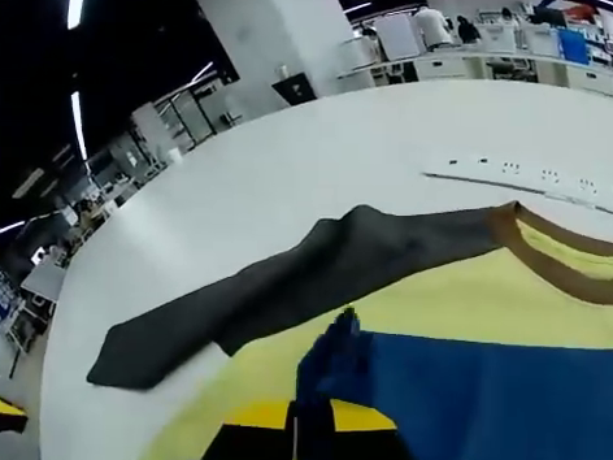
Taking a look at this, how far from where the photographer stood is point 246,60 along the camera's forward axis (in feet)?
7.730

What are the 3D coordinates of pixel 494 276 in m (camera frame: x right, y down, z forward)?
(0.111, 0.023, 0.133)

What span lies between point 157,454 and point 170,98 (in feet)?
20.004

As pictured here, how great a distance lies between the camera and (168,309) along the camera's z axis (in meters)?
0.241

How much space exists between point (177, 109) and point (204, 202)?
5.640m

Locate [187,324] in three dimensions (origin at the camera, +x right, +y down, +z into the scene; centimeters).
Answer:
(-10.3, 7.8, 20.9)

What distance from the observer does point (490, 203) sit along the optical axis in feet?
0.619

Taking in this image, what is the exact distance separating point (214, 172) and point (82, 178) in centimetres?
507.6

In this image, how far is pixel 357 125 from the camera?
492 mm

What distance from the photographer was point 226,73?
2622 mm

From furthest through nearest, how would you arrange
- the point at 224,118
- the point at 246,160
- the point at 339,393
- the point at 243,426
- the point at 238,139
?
the point at 224,118
the point at 238,139
the point at 246,160
the point at 339,393
the point at 243,426

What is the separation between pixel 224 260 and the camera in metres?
0.273

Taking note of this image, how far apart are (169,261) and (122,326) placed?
0.110 metres

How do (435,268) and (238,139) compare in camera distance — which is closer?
(435,268)

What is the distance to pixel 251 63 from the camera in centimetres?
234.6

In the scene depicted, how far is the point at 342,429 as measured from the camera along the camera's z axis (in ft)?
0.239

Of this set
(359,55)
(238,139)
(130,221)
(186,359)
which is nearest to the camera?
(186,359)

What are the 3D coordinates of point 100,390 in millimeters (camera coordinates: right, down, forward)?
(-212, 152, 182)

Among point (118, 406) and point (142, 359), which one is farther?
point (142, 359)

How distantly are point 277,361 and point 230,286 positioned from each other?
98 mm

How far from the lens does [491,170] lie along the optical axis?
0.222 m

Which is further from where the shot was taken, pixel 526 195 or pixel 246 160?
pixel 246 160

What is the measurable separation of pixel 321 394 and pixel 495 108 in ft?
1.662
